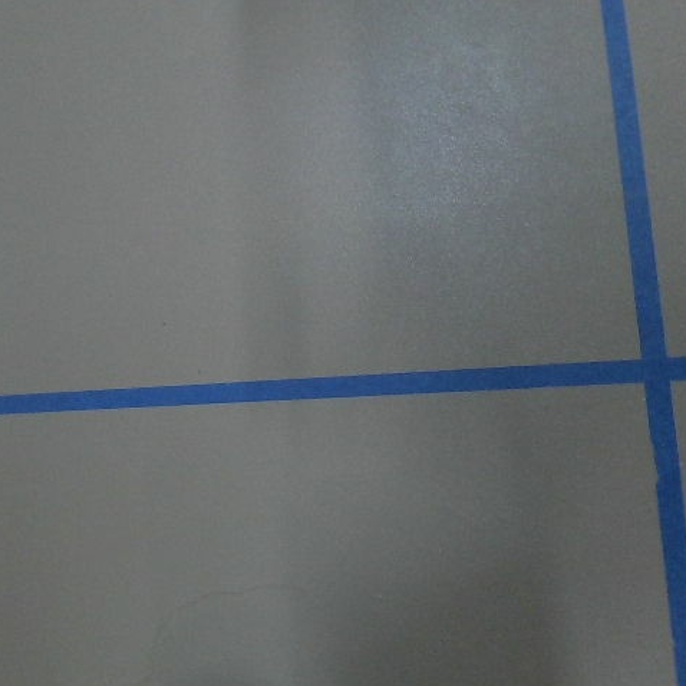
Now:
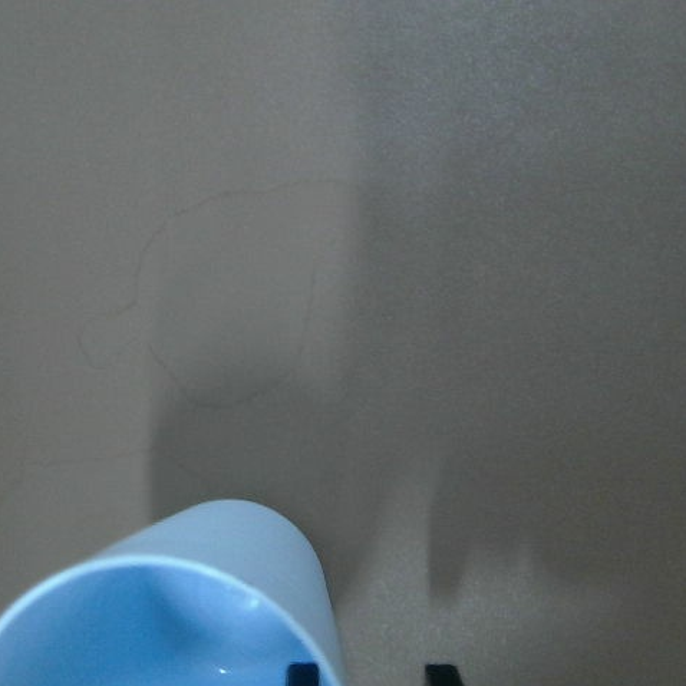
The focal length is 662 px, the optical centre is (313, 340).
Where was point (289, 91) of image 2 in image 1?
[244, 514]
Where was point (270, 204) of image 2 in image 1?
[237, 598]
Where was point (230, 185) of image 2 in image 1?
[208, 583]
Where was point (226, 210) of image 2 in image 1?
[206, 602]
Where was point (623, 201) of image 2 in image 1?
[474, 597]
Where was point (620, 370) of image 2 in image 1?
out of view
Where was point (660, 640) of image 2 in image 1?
out of view
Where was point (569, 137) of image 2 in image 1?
[434, 550]
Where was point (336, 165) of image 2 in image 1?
[281, 569]
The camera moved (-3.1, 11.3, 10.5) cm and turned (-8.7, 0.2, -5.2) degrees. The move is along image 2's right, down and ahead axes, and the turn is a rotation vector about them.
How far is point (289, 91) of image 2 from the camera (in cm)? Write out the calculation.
Match in image 1: (244, 514)
Lens distortion: small
With the camera's turn undone = (244, 514) rotated by (8.7, -0.2, 5.2) degrees = (233, 403)
Parallax in y = 403 - 91 = 312 px
Pixels from centre = 403 - 340 = 63 px
Depth = (focal length × move down - pixels from centre × move ahead) / parallax = (662 × 11.3 - 63 × 10.5) / 312 = (7480.6 - 661.5) / 312 = 6819.1 / 312 = 21.9 cm
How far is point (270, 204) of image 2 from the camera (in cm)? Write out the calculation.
Match in image 1: (237, 598)
Lens distortion: small
With the camera's turn undone = (237, 598) rotated by (8.7, -0.2, 5.2) degrees = (220, 481)
Parallax in y = 481 - 204 = 277 px
Pixels from centre = 481 - 340 = 141 px
Depth = (focal length × move down - pixels from centre × move ahead) / parallax = (662 × 11.3 - 141 × 10.5) / 277 = (7480.6 - 1480.5) / 277 = 6000.1 / 277 = 21.7 cm
